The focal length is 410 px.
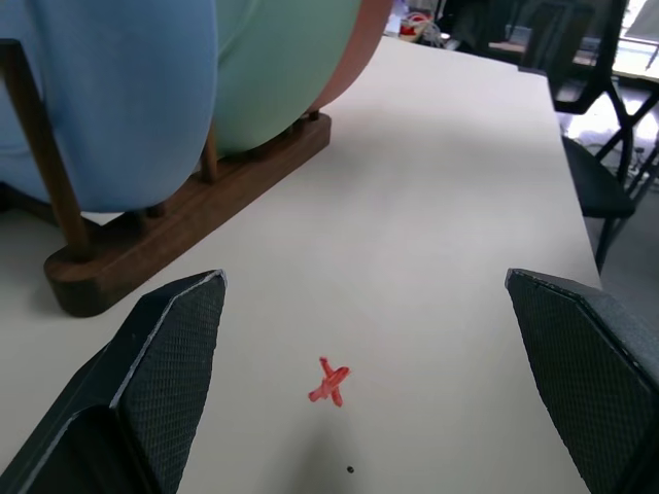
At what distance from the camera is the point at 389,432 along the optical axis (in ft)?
0.434

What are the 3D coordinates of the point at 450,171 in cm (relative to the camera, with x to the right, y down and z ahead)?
(8.7, -5.7, 29.1)

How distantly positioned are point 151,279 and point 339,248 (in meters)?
0.089

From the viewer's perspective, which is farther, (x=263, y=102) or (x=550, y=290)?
(x=263, y=102)

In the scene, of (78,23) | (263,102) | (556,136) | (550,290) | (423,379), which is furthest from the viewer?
(556,136)

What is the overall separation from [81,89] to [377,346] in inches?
5.17

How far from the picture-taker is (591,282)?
211mm

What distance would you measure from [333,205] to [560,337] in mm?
172

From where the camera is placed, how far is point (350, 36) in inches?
7.94

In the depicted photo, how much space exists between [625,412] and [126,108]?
0.139 m

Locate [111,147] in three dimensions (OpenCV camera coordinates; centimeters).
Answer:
(-7.0, -3.3, 13.0)

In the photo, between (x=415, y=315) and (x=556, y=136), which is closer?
(x=415, y=315)

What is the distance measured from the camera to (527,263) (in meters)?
0.216

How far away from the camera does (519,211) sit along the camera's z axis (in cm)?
25.9

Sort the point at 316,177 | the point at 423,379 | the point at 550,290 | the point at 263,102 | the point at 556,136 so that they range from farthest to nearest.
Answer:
the point at 556,136, the point at 316,177, the point at 263,102, the point at 423,379, the point at 550,290

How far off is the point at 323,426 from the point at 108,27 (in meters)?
0.132

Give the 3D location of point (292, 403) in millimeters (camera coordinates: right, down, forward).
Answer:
(-12, 52, 137)

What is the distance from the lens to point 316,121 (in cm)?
28.4

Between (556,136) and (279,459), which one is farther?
(556,136)

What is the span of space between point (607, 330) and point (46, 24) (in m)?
0.146

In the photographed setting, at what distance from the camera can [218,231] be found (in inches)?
8.17

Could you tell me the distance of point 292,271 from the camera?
0.190m

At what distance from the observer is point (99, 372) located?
60mm
